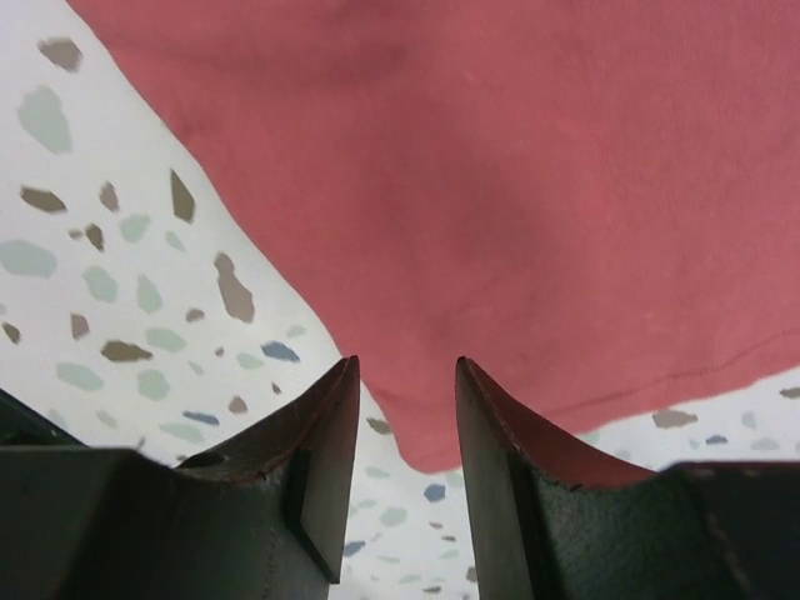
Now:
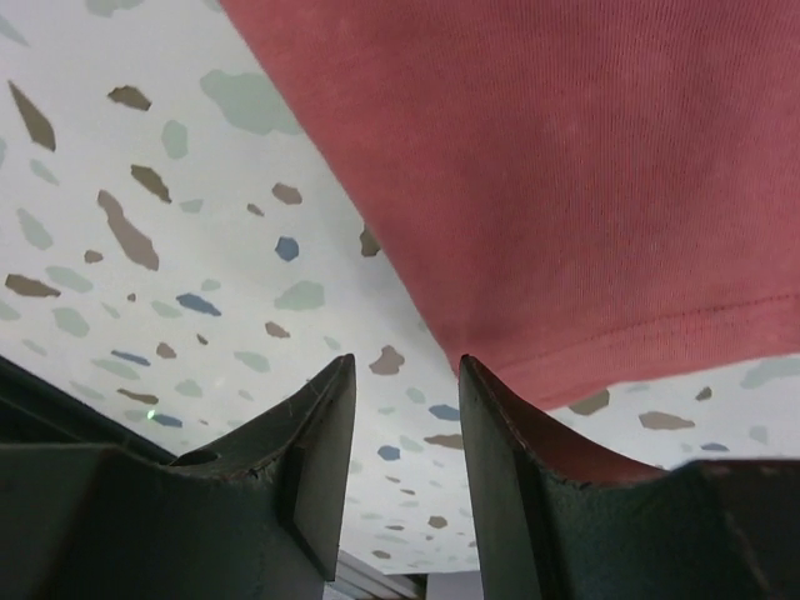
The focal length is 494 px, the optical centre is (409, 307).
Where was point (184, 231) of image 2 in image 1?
[283, 283]
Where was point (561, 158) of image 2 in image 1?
[581, 198]
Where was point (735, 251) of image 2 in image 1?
[706, 259]
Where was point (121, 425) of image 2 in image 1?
hidden
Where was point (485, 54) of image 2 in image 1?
[530, 131]
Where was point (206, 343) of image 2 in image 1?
[279, 392]
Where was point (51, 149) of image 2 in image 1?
[188, 221]
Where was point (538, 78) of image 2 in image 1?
[564, 144]
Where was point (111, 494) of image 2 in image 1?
on the gripper
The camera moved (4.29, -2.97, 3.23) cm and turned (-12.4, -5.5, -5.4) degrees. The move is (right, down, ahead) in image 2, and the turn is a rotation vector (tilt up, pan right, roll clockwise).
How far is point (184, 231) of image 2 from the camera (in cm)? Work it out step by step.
Same point in image 1: (283, 283)
Lens distortion: small
Corrected for the turn = (283, 283) rotated by (12.4, 5.5, 5.4) degrees = (337, 165)
Shift in x = 337 - 184 = 153 px
Pixels from centre = 337 - 409 = -72 px
Depth = (focal length * move right - pixels from centre * move ahead) / shift = (494 * 4.29 - (-72) * 3.23) / 153 = (2119.26 - (-232.56)) / 153 = 2351.82 / 153 = 15.4 cm
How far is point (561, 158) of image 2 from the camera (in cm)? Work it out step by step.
Same point in image 1: (581, 198)
Lens distortion: small
Corrected for the turn = (581, 198) rotated by (12.4, 5.5, 5.4) degrees = (668, 93)
Shift in x = 668 - 561 = 107 px
Pixels from centre = 668 - 409 = 259 px
Depth = (focal length * move right - pixels from centre * move ahead) / shift = (494 * 4.29 - 259 * 3.23) / 107 = (2119.26 - 836.57) / 107 = 1282.69 / 107 = 12.0 cm
